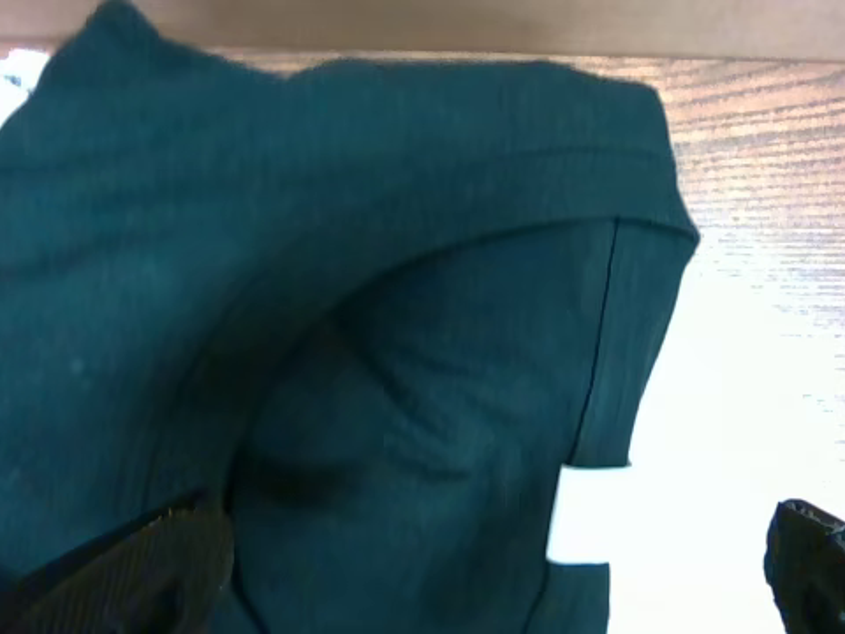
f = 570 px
Please give the three-axis offset from the jaws to the black garment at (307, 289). In centimetres, please.
Left: 5 centimeters, then up: 1 centimeter, then forward: 7 centimeters

